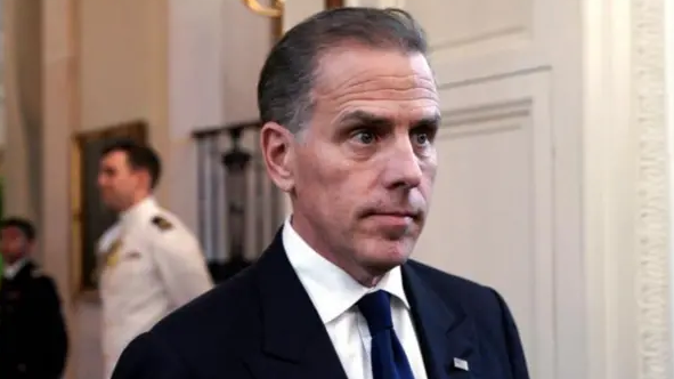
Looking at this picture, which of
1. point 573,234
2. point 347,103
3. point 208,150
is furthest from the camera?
point 208,150

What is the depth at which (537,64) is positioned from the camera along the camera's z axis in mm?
2166

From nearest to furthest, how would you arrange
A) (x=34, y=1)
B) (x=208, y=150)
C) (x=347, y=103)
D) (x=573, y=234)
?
1. (x=347, y=103)
2. (x=573, y=234)
3. (x=208, y=150)
4. (x=34, y=1)

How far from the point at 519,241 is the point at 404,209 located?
1.04 m

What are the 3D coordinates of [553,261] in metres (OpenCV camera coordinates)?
(0.42, 0.14, 2.13)

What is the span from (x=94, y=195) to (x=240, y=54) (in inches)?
64.6

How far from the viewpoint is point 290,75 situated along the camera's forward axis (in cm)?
129

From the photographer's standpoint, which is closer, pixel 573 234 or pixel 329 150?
pixel 329 150

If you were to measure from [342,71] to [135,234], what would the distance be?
283 centimetres

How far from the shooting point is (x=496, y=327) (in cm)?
151

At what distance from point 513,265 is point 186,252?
1852 millimetres

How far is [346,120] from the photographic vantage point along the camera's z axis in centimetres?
124

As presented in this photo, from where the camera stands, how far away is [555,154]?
2.13 m

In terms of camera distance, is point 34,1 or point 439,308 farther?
point 34,1

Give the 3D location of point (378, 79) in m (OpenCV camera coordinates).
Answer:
(0.05, -0.12, 1.24)

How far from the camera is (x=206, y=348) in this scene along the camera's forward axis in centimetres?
126

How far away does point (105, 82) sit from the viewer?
21.5 ft

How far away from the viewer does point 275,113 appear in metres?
1.31

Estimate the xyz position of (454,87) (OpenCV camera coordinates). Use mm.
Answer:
(253, -220, 2368)

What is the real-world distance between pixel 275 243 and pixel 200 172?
4.30 metres

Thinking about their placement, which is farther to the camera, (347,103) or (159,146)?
(159,146)

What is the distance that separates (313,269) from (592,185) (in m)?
0.89

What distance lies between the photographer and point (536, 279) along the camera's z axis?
2.17 m
